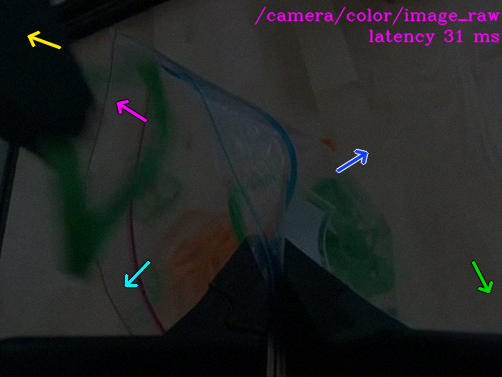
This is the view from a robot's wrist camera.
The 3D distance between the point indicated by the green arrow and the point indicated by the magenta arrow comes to 41 cm.
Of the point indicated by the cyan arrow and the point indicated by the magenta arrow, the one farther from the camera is the point indicated by the magenta arrow.
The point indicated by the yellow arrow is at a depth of 7 cm.
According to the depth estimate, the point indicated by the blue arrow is 35 cm from the camera.
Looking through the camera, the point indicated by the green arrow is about 27 cm away.
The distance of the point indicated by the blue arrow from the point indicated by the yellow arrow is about 30 cm.
